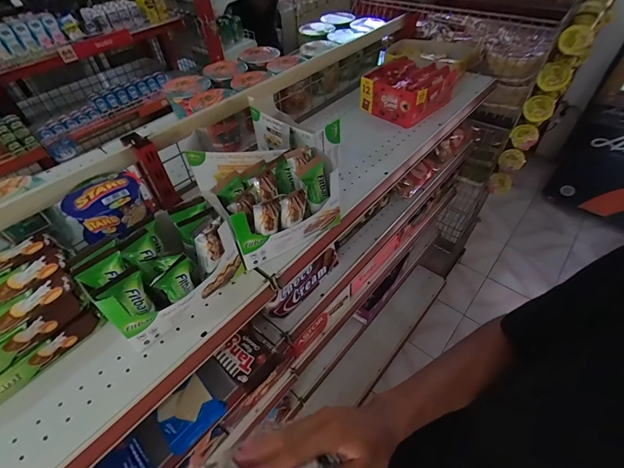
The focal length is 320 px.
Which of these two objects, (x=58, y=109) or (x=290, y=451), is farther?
(x=58, y=109)

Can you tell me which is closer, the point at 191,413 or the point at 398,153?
the point at 191,413

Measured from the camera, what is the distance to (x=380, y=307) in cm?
110.7

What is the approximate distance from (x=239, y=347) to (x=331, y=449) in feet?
1.033

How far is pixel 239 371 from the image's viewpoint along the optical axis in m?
0.565

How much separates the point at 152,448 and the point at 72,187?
0.441 m

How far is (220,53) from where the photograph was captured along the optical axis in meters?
1.652

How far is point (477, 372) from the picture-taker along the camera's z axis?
0.403 metres

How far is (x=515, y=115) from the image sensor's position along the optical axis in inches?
40.85

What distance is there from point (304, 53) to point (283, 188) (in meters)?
0.505

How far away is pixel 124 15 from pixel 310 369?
5.541 ft

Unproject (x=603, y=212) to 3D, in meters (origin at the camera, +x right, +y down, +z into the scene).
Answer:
(1.661, -0.122, 1.828)

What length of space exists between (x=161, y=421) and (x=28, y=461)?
0.182 metres

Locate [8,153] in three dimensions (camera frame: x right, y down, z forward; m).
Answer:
(-1.288, -0.344, 1.364)

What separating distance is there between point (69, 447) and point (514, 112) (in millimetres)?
1291

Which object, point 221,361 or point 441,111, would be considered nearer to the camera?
point 221,361

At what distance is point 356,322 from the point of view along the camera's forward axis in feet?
3.620

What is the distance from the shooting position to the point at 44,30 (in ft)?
4.143

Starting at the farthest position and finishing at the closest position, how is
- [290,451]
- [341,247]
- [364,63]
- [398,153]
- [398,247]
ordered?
[398,247]
[364,63]
[341,247]
[398,153]
[290,451]

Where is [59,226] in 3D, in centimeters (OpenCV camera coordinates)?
(-42.0, -1.2, 53.3)

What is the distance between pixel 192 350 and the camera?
17.26 inches

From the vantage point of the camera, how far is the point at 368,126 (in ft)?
2.559

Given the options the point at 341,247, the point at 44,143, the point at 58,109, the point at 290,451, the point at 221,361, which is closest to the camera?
the point at 290,451
